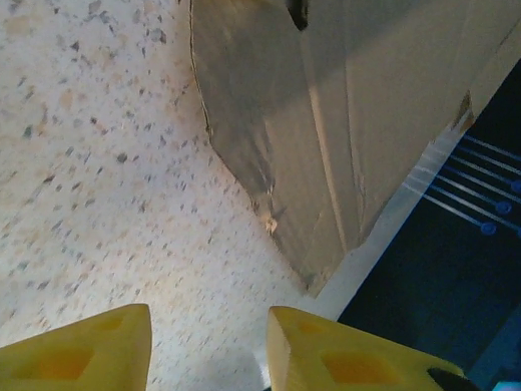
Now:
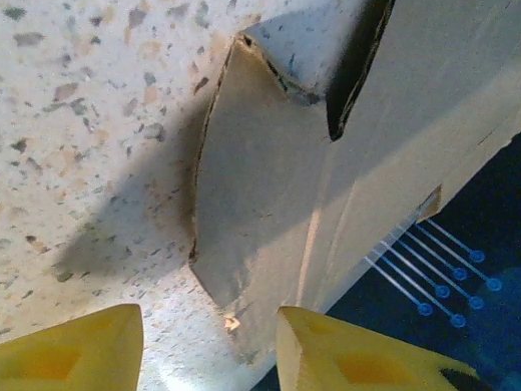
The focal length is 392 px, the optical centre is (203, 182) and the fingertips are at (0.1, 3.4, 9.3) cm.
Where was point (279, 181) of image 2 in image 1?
[265, 68]
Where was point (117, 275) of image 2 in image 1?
[159, 162]
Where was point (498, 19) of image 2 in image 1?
out of view
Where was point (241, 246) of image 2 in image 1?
[252, 134]
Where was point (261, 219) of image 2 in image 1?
[261, 105]
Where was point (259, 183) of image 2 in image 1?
[249, 71]
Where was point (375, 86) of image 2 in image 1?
out of view
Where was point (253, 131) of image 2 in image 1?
[228, 26]
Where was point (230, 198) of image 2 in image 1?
[228, 86]
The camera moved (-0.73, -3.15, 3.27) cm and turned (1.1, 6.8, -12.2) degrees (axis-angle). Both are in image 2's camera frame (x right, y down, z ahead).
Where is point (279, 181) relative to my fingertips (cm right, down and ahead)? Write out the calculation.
Same point in image 1: (265, 68)
Lens distortion: small
Corrected for the turn = (265, 68) rotated by (-1.1, -6.8, 12.2) degrees = (239, 88)
Disparity in y = 88 − 181 = -93 px
Pixels from centre = 88 − 182 = -94 px
Depth = (focal length × move down − pixels from centre × move ahead) / disparity = (392 × (-3.15) − (-94) × 3.27) / (-93) = (-1234.8 − (-307.38)) / (-93) = -927.42 / (-93) = 10.0 cm
Right of the camera = (x − centre x) × depth / focal length = (279 − 203) × 10.0 / 392 = 1.9 cm
Down from the camera = (y − centre y) × depth / focal length = (181 − 182) × 10.0 / 392 = 0.0 cm
From the fingertips = (right, down, depth) − fingertips = (1.9, 0.0, 10.0) − (0.1, 3.4, 9.3) = (1.8, -3.4, 0.7) cm
If I closed now, would that point be between the fingertips? no
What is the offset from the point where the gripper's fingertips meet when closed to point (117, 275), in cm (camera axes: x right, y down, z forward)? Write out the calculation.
Same point in image 1: (159, 162)
Lens distortion: small
Corrected for the turn = (159, 162) rotated by (-1.1, -6.8, 12.2) degrees = (116, 155)
Disparity in y = 155 − 275 = -120 px
Pixels from centre = 155 − 182 = -27 px
Depth = (focal length × move down − pixels from centre × move ahead) / disparity = (392 × (-3.15) − (-27) × 3.27) / (-120) = (-1234.8 − (-88.29)) / (-120) = -1146.51 / (-120) = 9.6 cm
Right of the camera = (x − centre x) × depth / focal length = (117 − 203) × 9.6 / 392 = -2.1 cm
Down from the camera = (y − centre y) × depth / focal length = (275 − 182) × 9.6 / 392 = 2.3 cm
From the fingertips = (right, down, depth) − fingertips = (-2.1, 2.3, 9.6) − (0.1, 3.4, 9.3) = (-2.2, -1.1, 0.3) cm
If I closed now, would that point be between the fingertips? maybe
